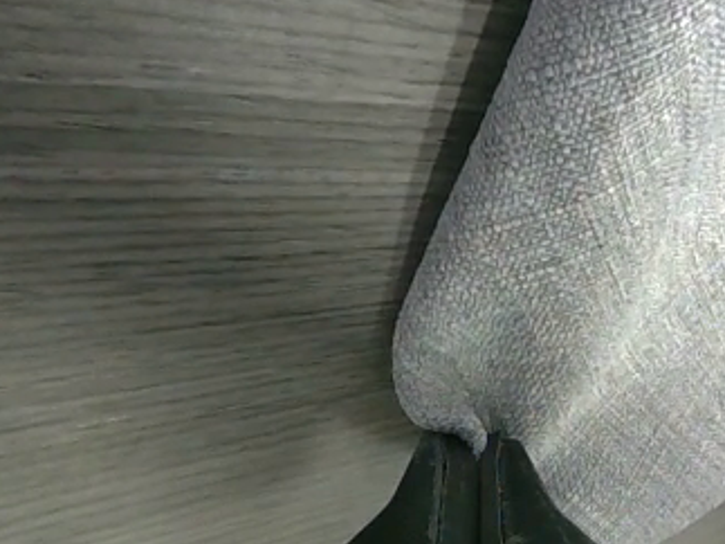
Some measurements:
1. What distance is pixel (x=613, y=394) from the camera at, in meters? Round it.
Roughly 0.17 m.
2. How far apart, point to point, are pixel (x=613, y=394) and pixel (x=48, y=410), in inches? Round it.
They're about 4 in apart.
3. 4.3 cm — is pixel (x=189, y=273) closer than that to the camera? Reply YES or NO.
NO
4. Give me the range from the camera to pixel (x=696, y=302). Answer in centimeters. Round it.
About 17 cm.
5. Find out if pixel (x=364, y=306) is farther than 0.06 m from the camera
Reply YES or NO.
YES
